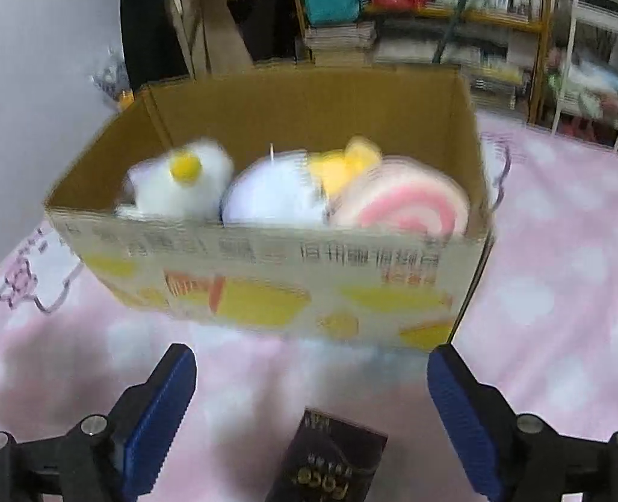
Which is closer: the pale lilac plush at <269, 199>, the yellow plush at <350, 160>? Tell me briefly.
That's the pale lilac plush.
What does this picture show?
A robot gripper is in front of an open cardboard box of soft toys, with a small dark packet with gold lettering lying in front of it.
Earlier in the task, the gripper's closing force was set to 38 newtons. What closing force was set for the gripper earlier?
The closing force was set to 38 newtons.
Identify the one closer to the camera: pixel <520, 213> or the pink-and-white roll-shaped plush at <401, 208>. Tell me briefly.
That would be the pink-and-white roll-shaped plush at <401, 208>.
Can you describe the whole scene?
An open cardboard box holding several plush toys sits on a pink and white patterned cloth. A small dark packet lies in front of it, between the two fingers of a gripper. Cluttered shelves can be seen in the background.
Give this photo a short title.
Gripper facing a toy box
